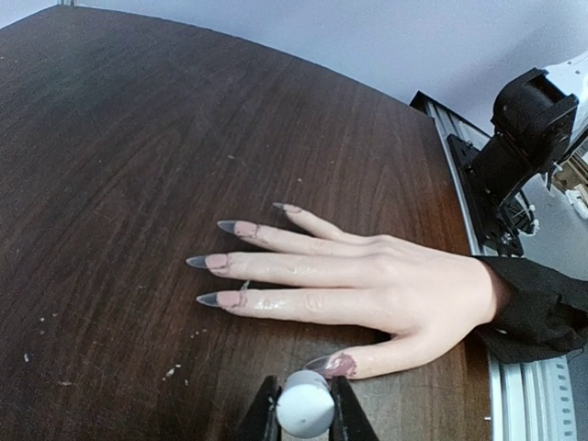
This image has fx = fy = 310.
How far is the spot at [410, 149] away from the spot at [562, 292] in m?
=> 0.222 m
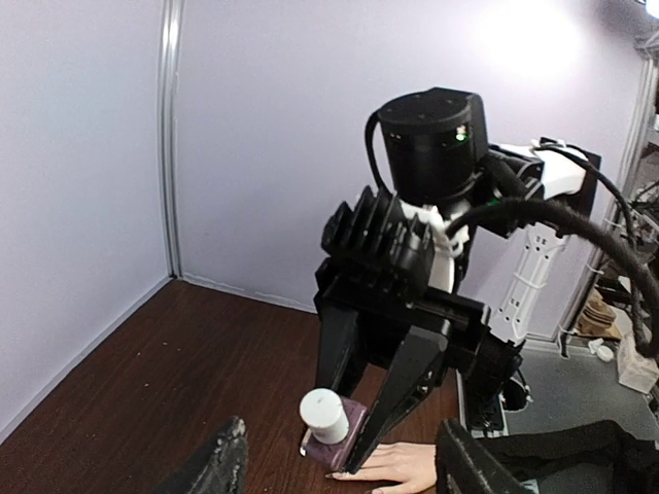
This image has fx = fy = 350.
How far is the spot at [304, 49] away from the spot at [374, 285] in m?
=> 0.603 m
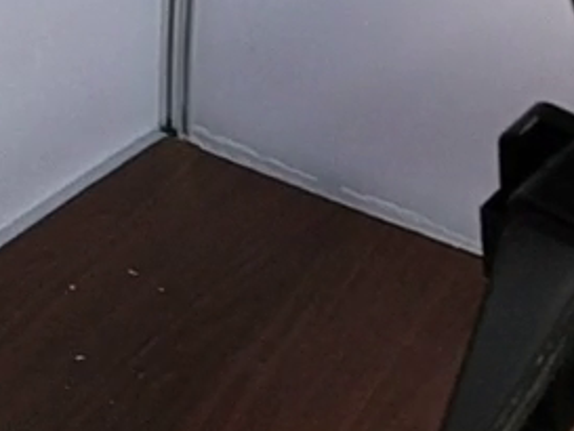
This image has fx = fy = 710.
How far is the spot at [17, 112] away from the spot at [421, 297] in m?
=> 0.435 m
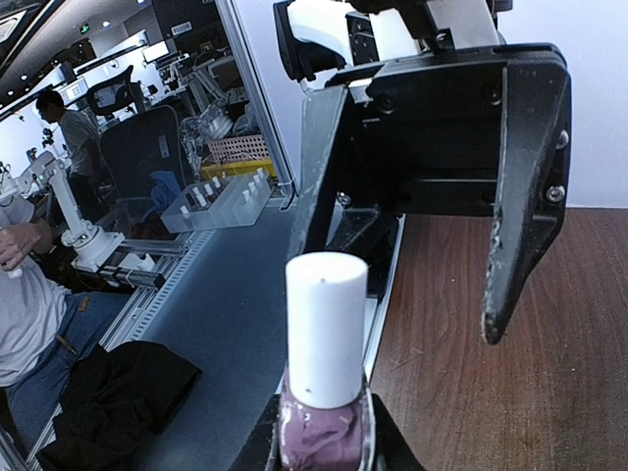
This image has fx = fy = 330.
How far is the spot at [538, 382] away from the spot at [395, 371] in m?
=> 0.201 m
